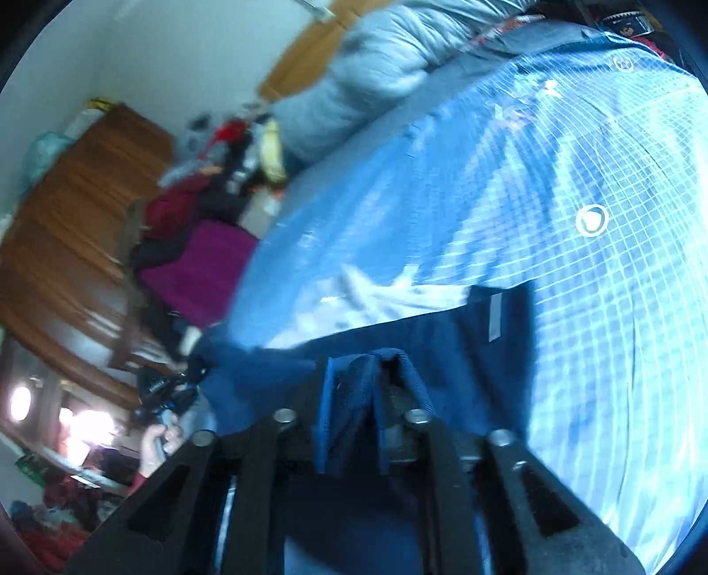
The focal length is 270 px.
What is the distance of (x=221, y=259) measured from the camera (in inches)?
46.97

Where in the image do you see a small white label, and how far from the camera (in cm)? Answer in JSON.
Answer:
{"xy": [496, 316], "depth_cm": 22.0}

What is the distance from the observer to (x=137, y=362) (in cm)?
117.5

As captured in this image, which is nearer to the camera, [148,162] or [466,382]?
[466,382]

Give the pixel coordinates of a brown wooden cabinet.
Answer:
(67,220)

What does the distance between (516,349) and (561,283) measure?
7.2 centimetres

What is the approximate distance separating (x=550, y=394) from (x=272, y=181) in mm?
1402

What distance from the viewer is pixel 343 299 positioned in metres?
0.41

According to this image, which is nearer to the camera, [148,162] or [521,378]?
[521,378]

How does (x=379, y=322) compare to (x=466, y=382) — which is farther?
(x=379, y=322)

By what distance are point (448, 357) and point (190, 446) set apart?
21.8 cm

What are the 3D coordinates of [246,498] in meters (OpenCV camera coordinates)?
(-0.027, 0.051, 0.049)

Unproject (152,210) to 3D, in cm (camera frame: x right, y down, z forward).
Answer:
(-103.5, -43.9, 106.1)

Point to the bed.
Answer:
(597, 309)

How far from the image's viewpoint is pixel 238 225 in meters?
1.30

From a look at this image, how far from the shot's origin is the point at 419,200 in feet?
1.29

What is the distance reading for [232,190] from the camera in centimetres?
126.8

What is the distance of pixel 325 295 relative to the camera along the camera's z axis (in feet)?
1.51

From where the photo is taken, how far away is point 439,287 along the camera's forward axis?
11.33 inches

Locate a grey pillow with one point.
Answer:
(379,57)

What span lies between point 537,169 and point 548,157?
28mm

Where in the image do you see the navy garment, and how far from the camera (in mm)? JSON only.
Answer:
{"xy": [442, 344], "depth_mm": 244}
